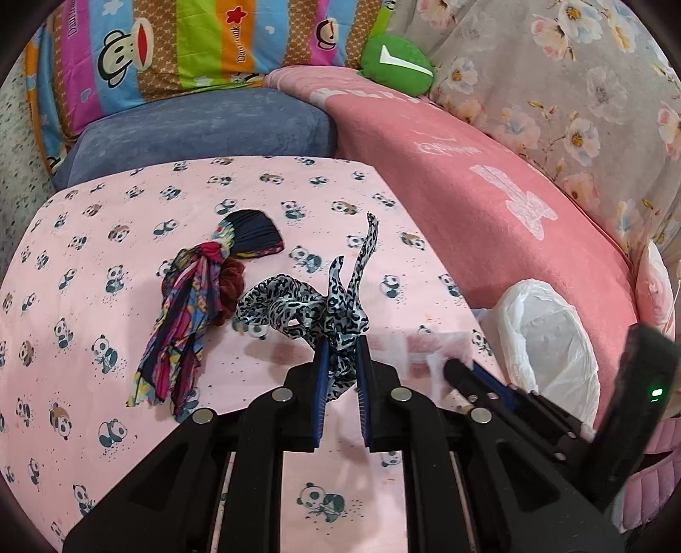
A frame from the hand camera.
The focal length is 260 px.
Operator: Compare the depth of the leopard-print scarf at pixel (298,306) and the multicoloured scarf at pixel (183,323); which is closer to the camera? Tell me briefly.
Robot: The leopard-print scarf, it seems.
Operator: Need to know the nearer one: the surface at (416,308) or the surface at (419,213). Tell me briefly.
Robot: The surface at (416,308) is closer.
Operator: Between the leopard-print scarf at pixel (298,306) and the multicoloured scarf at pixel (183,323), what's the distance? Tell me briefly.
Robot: I get 90mm.
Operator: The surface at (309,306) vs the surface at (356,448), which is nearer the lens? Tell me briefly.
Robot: Closer: the surface at (309,306)
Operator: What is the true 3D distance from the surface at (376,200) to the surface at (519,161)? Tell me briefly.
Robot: Approximately 751mm.
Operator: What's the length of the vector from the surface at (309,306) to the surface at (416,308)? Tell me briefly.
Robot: That's roughly 170mm.
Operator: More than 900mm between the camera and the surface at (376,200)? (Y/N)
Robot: N
